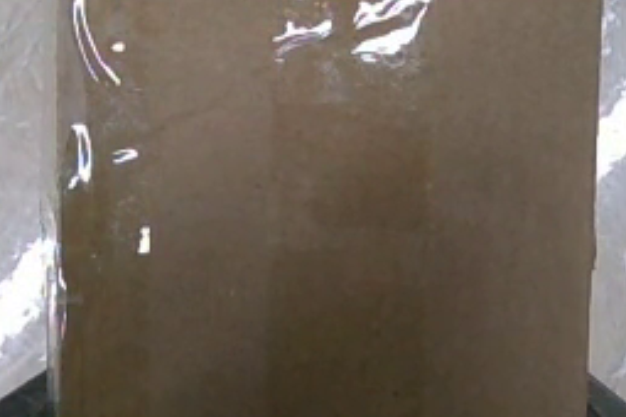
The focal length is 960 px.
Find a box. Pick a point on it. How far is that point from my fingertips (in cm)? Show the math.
Where the fingertips would meet: at (323, 364), depth: about 14.8 cm
Box: at (330, 15), depth: about 10.4 cm
Ahead = object depth - fingertip depth = 10.4 - 14.8 = -4.4 cm
Right of the fingertips: about 0.3 cm
Down from the fingertips: about -4.5 cm
Straight-line distance = sqrt(ahead^2 + right^2 + down^2) = sqrt((-4.4)^2 + 0.3^2 + (-4.5)^2) = 6.3 cm
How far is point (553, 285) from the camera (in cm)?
10.8
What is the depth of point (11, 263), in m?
0.28
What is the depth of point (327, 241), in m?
0.10
